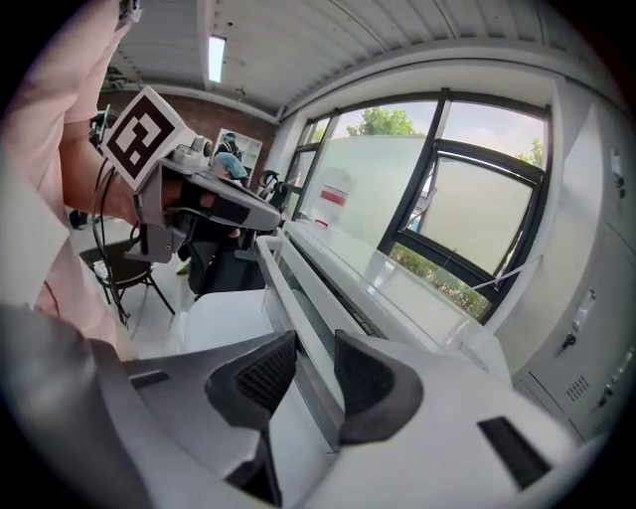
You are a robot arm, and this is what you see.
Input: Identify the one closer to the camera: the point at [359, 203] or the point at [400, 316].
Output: point at [400, 316]
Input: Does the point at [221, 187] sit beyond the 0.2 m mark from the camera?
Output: No.
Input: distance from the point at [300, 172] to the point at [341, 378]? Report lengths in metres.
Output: 2.96
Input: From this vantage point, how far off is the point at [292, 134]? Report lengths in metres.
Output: 2.39
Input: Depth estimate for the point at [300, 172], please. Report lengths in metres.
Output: 2.53
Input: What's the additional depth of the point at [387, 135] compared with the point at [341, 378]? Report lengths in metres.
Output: 1.13
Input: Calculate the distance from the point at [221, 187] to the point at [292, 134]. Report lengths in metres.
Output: 3.24
